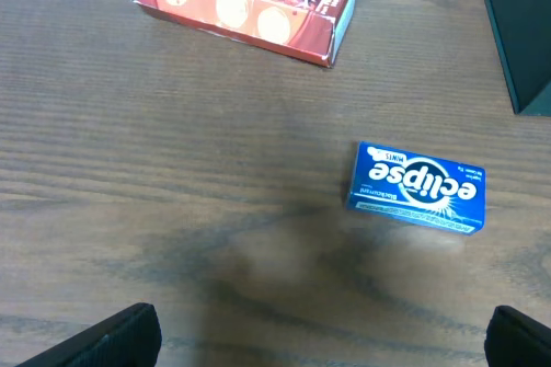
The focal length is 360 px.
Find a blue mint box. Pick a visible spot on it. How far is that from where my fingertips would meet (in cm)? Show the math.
Where the fingertips would meet: at (316, 323), depth ~ 9.5 cm
Blue mint box: at (421, 190), depth ~ 19.8 cm
Ahead = object depth - fingertip depth = 19.8 - 9.5 = 10.3 cm
Right of the fingertips ~ 5.7 cm
Down from the fingertips ~ -3.8 cm
Distance = sqrt(ahead**2 + right**2 + down**2) = sqrt(10.3**2 + 5.7**2 + (-3.8)**2) = 12.4 cm
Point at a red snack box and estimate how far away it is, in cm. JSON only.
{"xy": [297, 27], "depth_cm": 22.7}
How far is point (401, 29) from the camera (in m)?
0.279
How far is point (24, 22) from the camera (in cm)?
25.1
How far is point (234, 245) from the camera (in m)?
0.200
